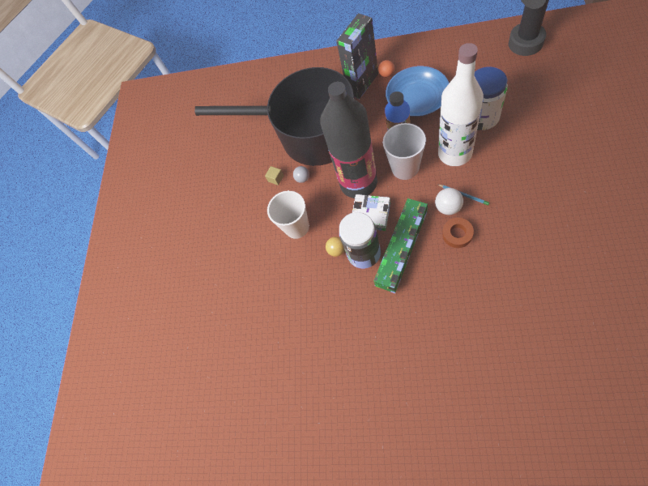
The spot at pixel (342, 226) sits 0.86 metres from the camera.
The range from the camera to the bottle near (349, 142) is 0.84 metres.
The straight-line distance between the spot at pixel (355, 205) and the spot at pixel (100, 453) is 0.73 metres.
